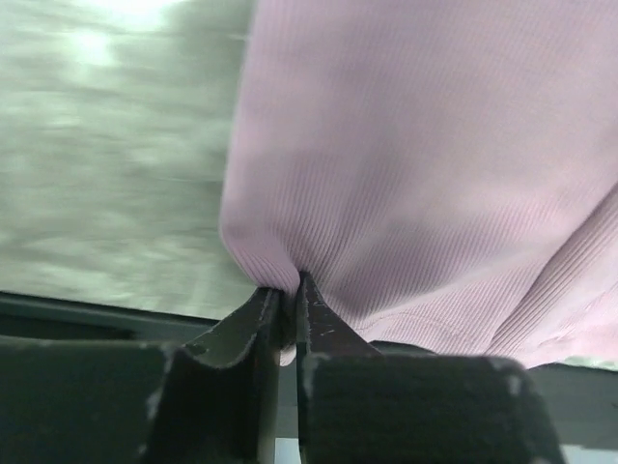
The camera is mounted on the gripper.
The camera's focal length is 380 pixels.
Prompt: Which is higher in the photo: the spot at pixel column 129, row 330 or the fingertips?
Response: The fingertips

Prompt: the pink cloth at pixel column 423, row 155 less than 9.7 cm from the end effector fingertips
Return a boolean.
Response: True

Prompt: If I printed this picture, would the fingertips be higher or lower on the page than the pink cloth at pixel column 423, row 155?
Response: Lower

